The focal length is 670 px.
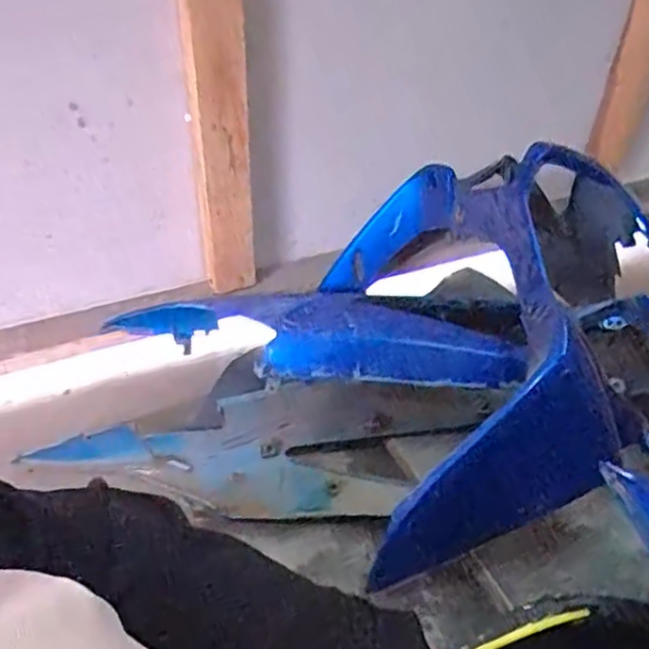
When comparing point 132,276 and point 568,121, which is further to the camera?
point 568,121

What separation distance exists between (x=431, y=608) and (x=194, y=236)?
541mm

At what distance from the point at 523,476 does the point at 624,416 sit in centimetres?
10.8

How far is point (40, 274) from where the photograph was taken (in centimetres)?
87.6

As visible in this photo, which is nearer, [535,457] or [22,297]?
[535,457]

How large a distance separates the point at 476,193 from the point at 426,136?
68.0 cm

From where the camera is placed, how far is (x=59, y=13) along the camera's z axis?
485 millimetres

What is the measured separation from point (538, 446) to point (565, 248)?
1.125ft

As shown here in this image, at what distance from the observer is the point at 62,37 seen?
541 mm

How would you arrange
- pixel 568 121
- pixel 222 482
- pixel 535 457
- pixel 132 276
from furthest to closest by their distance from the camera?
1. pixel 568 121
2. pixel 132 276
3. pixel 222 482
4. pixel 535 457

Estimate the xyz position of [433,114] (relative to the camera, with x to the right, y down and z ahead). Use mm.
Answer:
(227, -436, 1381)

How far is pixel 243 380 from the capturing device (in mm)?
823

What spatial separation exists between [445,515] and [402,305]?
0.248 m

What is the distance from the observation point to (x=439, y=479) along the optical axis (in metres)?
0.625

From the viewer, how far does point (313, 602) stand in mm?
387

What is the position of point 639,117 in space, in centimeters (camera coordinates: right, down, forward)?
(53.1, -35.0, 112.5)

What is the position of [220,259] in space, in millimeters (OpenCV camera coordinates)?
(-142, -89, 915)

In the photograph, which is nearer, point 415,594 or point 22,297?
point 415,594

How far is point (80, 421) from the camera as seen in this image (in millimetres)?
926

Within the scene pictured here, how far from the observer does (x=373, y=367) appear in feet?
2.413

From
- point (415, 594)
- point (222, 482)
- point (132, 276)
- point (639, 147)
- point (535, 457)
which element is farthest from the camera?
point (639, 147)

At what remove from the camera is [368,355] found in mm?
740

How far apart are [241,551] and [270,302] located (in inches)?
17.61
